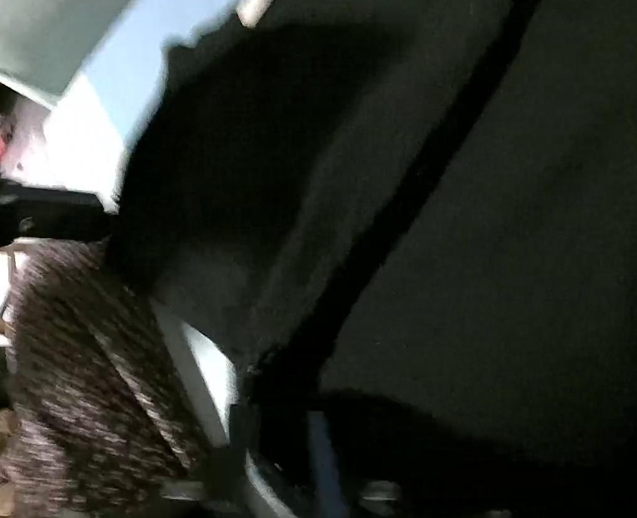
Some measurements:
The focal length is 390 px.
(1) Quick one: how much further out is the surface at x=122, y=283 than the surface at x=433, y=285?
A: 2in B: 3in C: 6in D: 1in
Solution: B
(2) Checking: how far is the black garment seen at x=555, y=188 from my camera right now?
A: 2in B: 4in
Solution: B
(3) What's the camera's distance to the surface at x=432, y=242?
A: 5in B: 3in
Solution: A
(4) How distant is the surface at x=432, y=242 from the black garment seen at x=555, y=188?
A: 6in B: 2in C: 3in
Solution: B
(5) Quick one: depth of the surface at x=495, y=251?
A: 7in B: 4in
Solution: B
